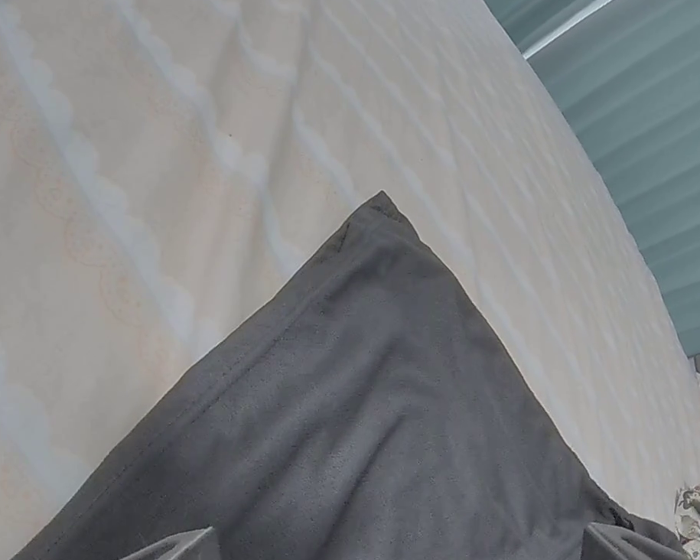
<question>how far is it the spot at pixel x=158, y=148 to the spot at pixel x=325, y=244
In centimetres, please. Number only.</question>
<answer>10.3</answer>
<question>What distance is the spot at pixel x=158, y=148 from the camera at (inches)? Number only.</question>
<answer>7.5</answer>
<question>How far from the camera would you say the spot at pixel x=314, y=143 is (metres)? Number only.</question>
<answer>0.264</answer>
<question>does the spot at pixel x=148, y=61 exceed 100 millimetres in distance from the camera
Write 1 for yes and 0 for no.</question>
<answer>1</answer>
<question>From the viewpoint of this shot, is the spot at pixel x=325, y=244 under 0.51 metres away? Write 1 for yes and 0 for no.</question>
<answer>1</answer>
